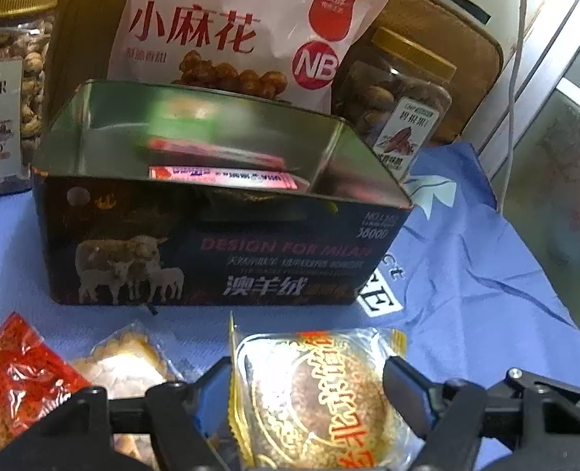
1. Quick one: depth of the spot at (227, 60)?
About 265mm.
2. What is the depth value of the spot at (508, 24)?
About 443mm.
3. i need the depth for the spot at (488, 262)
About 374mm.
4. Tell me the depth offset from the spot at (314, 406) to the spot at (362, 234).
About 78mm.
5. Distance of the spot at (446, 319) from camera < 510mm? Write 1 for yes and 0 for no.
1
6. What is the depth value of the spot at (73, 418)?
About 73mm.
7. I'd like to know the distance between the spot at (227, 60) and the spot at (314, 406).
About 248mm.
